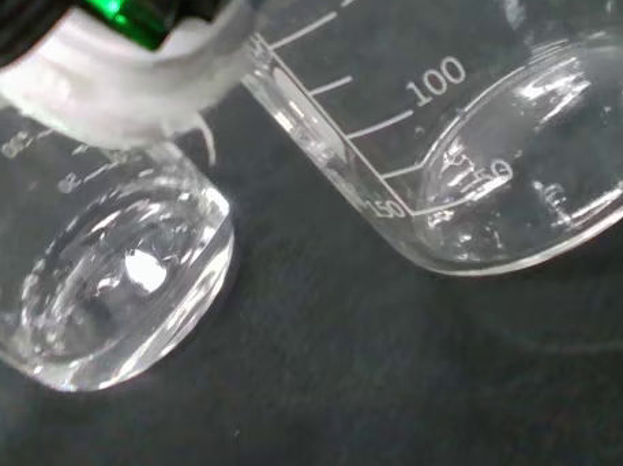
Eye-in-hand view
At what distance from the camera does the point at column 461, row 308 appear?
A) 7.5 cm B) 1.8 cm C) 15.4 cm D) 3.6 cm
C)

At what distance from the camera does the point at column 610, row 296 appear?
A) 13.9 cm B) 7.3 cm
A)

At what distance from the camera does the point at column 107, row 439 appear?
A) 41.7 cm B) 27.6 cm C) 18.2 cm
C)

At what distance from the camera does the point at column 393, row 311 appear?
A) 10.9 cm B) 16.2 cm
B)

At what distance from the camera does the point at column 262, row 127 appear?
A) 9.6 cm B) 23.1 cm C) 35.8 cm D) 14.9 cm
B)

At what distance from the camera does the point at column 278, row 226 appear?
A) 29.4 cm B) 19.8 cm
B)

